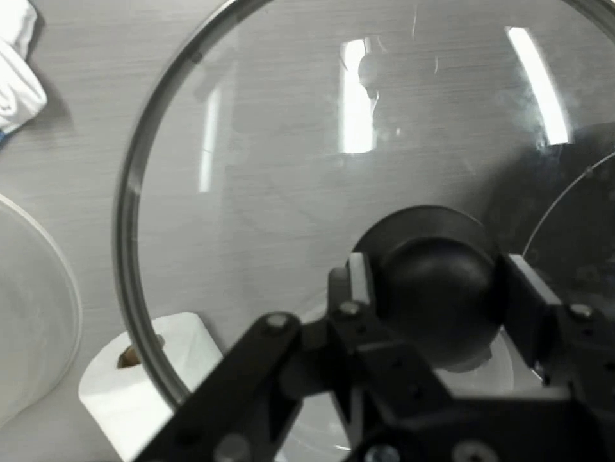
<question>Is pixel (2, 195) more remote from the camera than pixel (492, 280)? Return a boolean.</question>
<answer>true</answer>
<question>Determine the distance from pixel (306, 111) to pixel (282, 147).</question>
<answer>About 3.7 centimetres, straight-line.</answer>
<question>Along the camera's viewing axis, how much farther is pixel (282, 147) than pixel (559, 359)?</question>
<answer>By about 30.8 centimetres.</answer>
